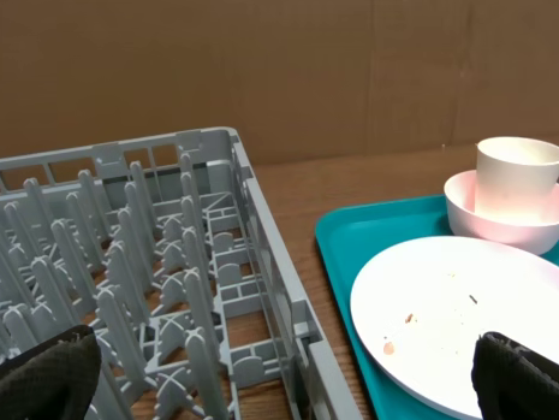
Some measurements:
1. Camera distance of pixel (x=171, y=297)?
about 34.7 centimeters
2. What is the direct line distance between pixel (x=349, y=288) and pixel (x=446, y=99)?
about 38.6 centimeters
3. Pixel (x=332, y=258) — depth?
about 39.0 centimeters
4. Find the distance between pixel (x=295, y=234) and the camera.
about 43.9 centimeters
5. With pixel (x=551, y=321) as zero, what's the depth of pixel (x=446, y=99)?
about 29.6 centimeters
